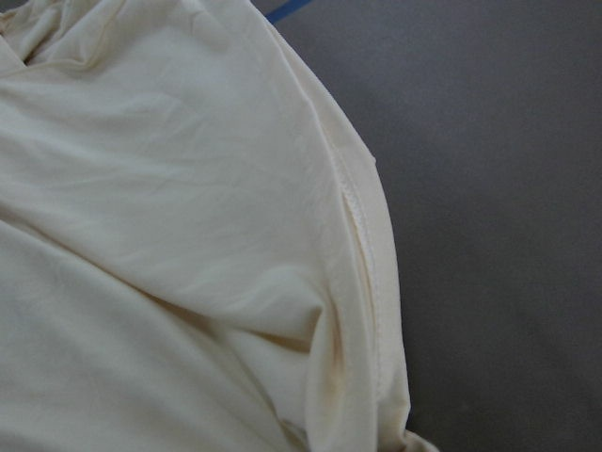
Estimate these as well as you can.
point (11, 49) to point (111, 254) straight line (m) = 0.23
camera depth of point (11, 49) (m) = 0.36
camera depth of point (154, 113) (m) = 0.28
depth to point (446, 65) (m) = 0.24
point (589, 251)/point (111, 254) closer to camera = point (589, 251)
